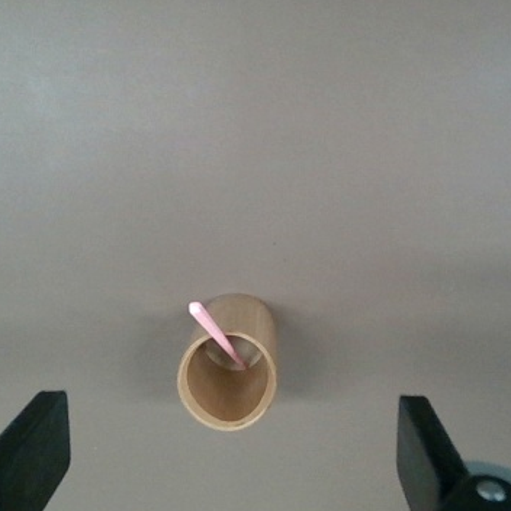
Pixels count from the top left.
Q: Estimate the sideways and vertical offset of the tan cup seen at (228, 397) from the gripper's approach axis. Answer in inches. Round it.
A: 1 in to the left, 6 in down
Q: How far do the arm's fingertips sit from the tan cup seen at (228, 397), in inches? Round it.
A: 14 in
